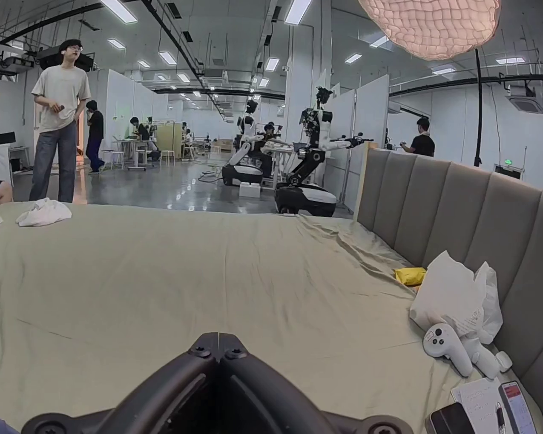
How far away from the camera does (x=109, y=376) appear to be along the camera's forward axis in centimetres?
22.6

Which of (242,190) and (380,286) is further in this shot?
(242,190)

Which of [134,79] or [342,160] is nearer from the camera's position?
[342,160]

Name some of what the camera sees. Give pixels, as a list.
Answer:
- grey headboard [503, 221]

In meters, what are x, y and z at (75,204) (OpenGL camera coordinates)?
(-0.896, 0.070, -0.860)

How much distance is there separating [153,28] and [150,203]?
5603 millimetres

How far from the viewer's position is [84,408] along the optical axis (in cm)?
16.6

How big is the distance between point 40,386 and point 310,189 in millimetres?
2701

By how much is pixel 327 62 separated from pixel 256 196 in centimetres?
438.7

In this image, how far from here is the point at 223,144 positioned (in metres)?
6.548

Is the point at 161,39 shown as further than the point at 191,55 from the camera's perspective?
No

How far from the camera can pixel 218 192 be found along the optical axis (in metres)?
3.682

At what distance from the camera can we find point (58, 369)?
196 millimetres

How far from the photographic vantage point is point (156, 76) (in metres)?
6.168

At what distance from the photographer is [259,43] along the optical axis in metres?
5.938

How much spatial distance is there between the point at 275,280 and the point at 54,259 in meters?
0.573

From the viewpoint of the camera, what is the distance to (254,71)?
21.409 ft

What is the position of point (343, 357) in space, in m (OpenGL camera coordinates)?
(0.130, -0.228, -0.353)
